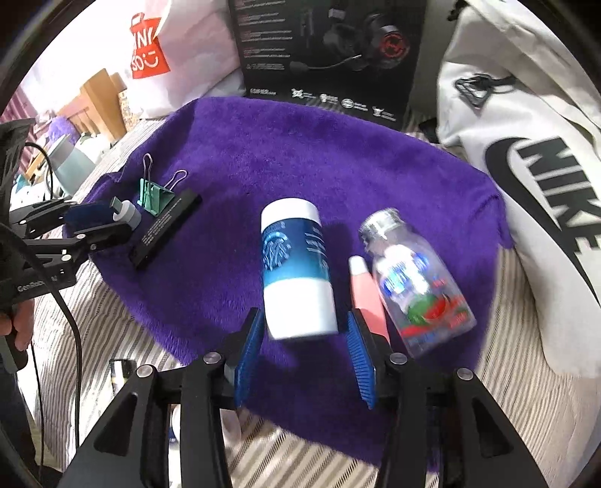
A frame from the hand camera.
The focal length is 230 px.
depth of the spot at pixel <351, 66>
(A) 170 millimeters
(B) 321 millimeters
(C) 90 millimeters
Answer: (A)
Which sits in front relative to the camera, the spot at pixel <342, 363> or the spot at pixel <452, 240>?
(A) the spot at pixel <342, 363>
(B) the spot at pixel <452, 240>
Answer: (A)
Which is the more distant of the spot at pixel <472, 130> and the spot at pixel <337, 402>?
(A) the spot at pixel <472, 130>
(B) the spot at pixel <337, 402>
Answer: (A)
is the spot at pixel <402, 212> behind the spot at pixel <230, 161> depth-wise
(A) No
(B) Yes
Answer: (A)
How far are the spot at pixel <472, 130> and the spot at pixel <452, 240> from each other?
(A) 51 millimeters
(B) 99 millimeters
Answer: (B)
I'd like to know the distance between the spot at pixel <342, 363> and the spot at pixel <351, 66>.
(A) 255 millimeters
(B) 174 millimeters
Answer: (A)
